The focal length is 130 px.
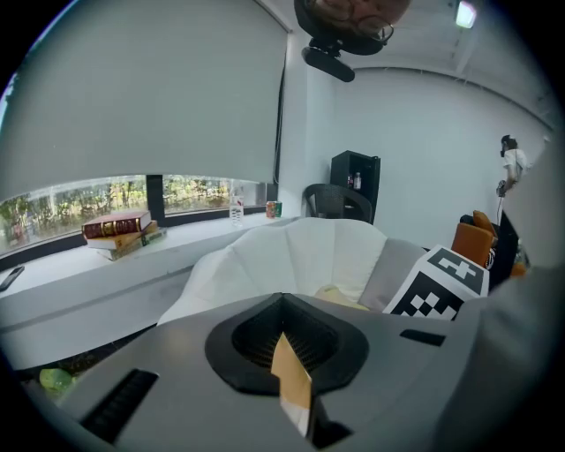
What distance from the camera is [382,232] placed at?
5.525 feet

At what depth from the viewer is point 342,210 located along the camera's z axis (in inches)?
45.61

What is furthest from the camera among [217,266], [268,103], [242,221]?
[268,103]

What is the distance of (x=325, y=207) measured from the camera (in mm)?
1138

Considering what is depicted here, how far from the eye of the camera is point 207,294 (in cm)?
28.4

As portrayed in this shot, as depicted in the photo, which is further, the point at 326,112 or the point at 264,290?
the point at 326,112

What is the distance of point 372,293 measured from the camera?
1.284 feet

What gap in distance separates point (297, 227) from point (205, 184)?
0.66 meters

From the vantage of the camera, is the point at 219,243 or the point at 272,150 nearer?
the point at 219,243

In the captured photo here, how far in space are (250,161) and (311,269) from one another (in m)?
0.82

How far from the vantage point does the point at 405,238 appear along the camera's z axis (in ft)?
4.97

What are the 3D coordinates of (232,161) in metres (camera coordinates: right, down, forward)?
(-0.323, -0.415, 0.759)

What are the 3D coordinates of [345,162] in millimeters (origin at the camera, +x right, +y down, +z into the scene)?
(639, -665, 1231)

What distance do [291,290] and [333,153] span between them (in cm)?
190.0

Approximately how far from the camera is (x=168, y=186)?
558mm

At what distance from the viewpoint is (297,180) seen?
3.530 feet

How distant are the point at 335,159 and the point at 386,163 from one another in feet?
2.66

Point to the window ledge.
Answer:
(79, 282)
